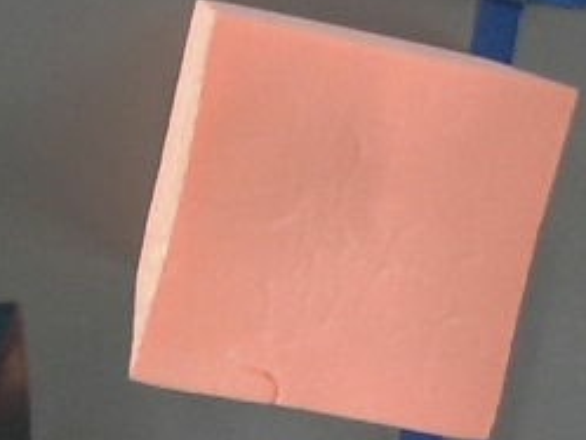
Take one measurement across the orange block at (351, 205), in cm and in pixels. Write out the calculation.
Actual size ≈ 6.1 cm
Edges: (307, 407), (388, 37)
Size in pixels = √((388 - 307)² + (407 - 37)²) = 379 px
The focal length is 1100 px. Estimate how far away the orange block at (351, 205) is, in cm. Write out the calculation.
Distance from the camera = focal length × actual size / size in pixels = 1100 × 6.1 / 379 = 17.7 cm
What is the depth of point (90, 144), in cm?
23.1
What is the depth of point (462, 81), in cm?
17.4
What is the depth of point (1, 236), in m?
0.23
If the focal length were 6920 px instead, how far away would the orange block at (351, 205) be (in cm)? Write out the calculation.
Distance from the camera = focal length × actual size / size in pixels = 6920 × 6.1 / 379 = 111.4 cm
